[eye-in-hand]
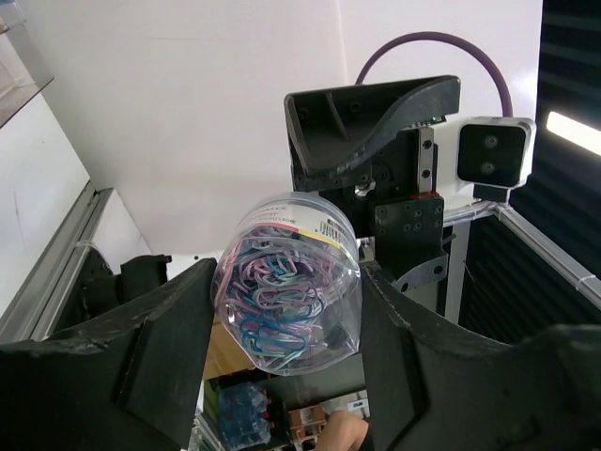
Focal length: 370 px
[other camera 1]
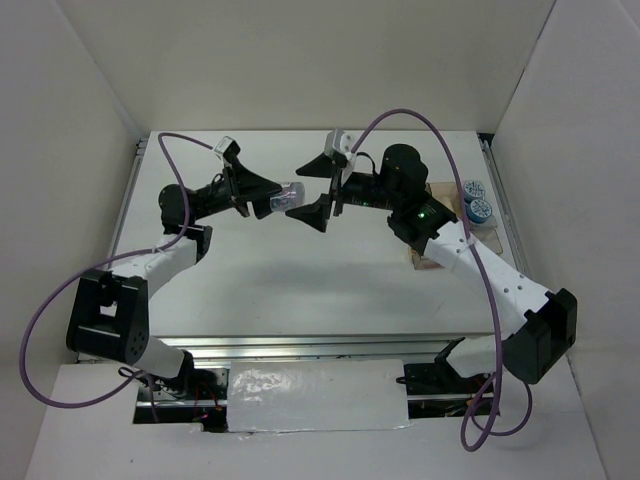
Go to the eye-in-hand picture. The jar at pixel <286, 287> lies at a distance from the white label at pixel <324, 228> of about 27 millimeters.
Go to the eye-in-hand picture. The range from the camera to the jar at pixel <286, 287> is 129 millimeters.
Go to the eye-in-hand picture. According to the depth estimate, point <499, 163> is 243 millimeters from the camera.
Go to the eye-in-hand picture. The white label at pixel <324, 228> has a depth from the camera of 141 millimeters.
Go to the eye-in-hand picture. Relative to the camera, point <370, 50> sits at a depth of 691 millimeters.
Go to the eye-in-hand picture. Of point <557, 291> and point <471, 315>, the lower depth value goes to point <557, 291>.
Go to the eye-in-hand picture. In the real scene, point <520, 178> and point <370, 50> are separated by 544 millimeters, point to point.
